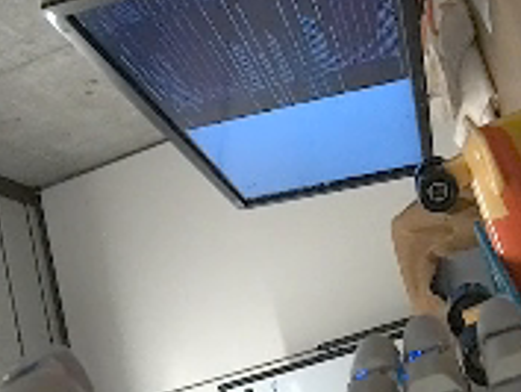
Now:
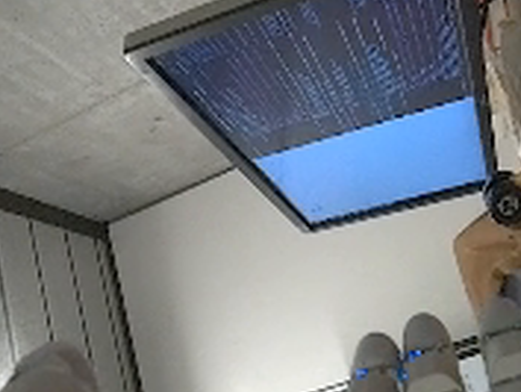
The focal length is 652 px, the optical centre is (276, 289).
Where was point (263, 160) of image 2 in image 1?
[196, 132]
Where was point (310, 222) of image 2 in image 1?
[245, 198]
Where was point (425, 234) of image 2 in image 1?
[360, 215]
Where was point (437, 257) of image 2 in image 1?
[372, 239]
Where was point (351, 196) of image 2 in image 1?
[287, 173]
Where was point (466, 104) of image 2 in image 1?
[404, 85]
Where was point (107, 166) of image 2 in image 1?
[38, 129]
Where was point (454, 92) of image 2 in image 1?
[393, 72]
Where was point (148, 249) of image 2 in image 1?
[81, 218]
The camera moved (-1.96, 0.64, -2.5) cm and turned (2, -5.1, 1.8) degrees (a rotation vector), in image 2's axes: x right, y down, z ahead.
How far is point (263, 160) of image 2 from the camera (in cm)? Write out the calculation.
Same point in image 1: (196, 132)
Lens distortion: small, but non-square pixels can throw off triangulation
Depth by eye: about 98.3 cm
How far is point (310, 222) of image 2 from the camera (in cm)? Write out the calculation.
Same point in image 1: (245, 198)
Lens distortion: small, but non-square pixels can throw off triangulation
Depth by eye: about 122.4 cm
